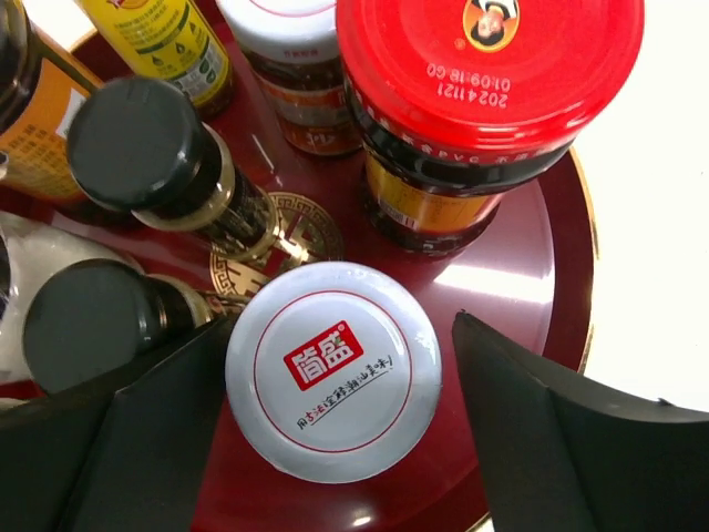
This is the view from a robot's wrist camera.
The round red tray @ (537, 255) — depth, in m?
0.217 m or so.
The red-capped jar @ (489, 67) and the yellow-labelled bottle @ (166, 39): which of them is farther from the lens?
My answer is the yellow-labelled bottle.
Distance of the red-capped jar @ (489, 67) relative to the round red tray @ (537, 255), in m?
It's about 0.147 m.
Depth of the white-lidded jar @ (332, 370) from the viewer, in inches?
It's roughly 4.7 in from the lens.
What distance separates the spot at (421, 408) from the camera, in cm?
About 11.8 cm.
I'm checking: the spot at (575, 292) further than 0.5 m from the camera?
No.
